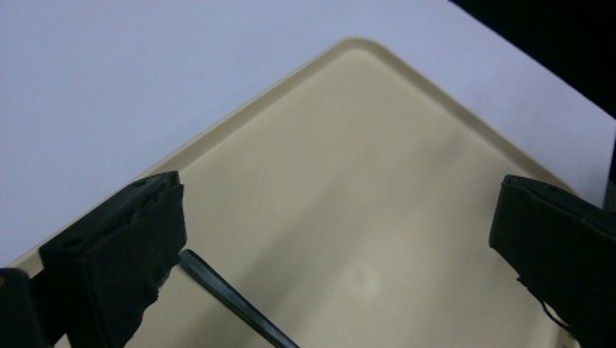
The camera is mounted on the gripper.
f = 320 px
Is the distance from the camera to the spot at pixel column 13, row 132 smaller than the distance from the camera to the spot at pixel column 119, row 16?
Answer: yes
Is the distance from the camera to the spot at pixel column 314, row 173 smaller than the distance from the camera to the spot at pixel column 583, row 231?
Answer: no
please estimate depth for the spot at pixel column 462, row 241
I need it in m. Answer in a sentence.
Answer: The spot at pixel column 462, row 241 sits about 0.228 meters away.
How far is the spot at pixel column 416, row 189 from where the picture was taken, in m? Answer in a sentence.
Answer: It's 0.240 meters away.
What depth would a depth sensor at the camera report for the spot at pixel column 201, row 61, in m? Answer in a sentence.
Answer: Its depth is about 0.247 meters.
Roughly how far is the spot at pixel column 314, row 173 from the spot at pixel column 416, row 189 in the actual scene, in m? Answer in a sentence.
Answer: It comes to 0.081 meters.
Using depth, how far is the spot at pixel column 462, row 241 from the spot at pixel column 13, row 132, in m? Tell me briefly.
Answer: About 0.296 meters, straight-line.
